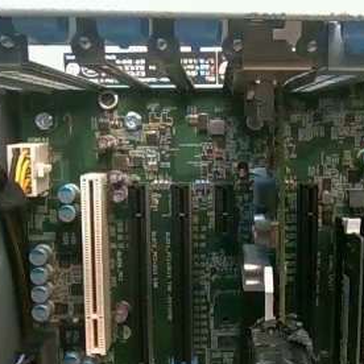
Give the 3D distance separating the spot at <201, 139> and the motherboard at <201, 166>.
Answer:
1.4 centimeters.
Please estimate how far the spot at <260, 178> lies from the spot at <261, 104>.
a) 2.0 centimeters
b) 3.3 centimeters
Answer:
b)
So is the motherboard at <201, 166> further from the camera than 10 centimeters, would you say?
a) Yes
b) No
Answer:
a)
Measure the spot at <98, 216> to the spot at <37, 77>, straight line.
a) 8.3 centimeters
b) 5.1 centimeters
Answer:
a)
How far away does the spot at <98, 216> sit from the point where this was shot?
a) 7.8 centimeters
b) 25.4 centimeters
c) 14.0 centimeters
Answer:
b)
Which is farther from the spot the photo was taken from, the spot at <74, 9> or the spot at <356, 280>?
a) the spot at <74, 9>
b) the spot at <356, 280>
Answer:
b)
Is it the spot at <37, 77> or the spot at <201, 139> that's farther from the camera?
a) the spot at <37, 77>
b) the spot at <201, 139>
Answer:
b)
